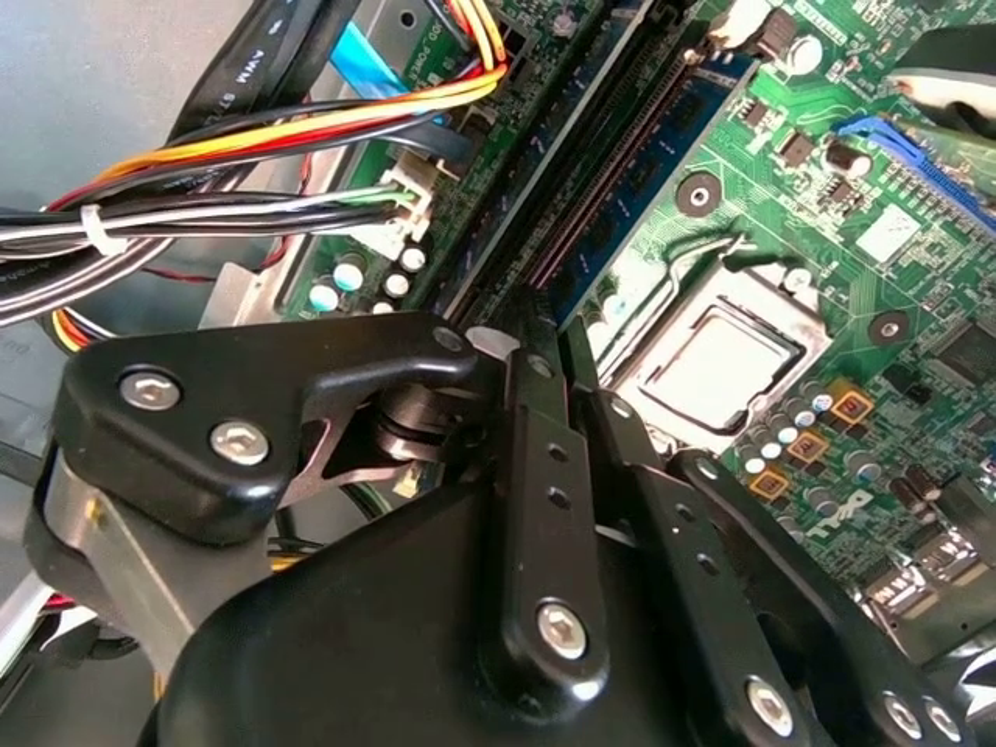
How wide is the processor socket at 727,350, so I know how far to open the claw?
5.5 centimetres
